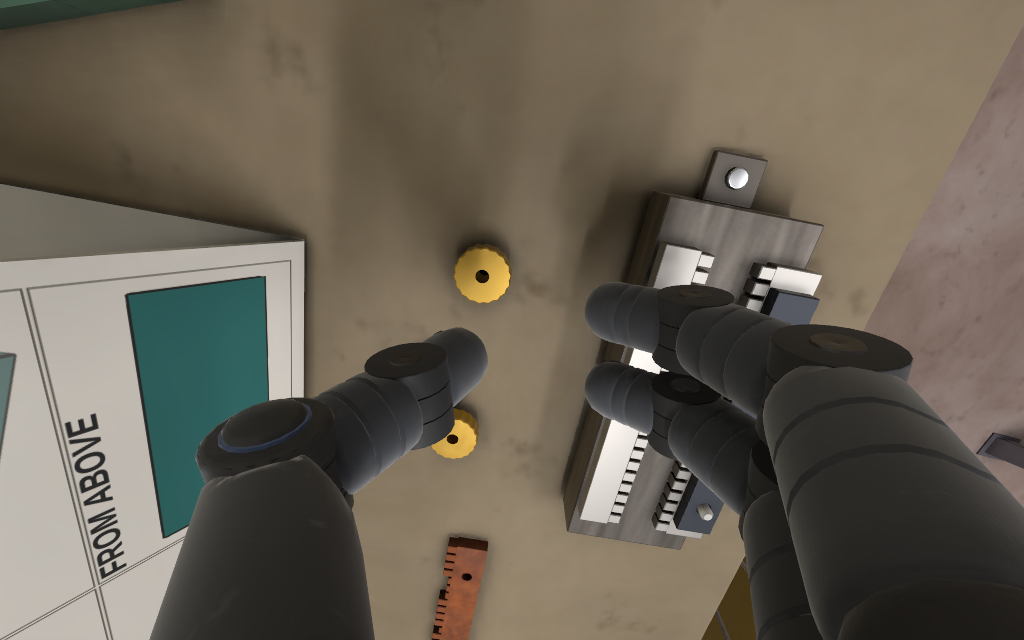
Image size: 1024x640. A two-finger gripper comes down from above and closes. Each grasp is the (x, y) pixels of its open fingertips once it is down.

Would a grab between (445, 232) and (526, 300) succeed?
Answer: Yes

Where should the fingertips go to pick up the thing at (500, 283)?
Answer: [[437, 252], [530, 286]]

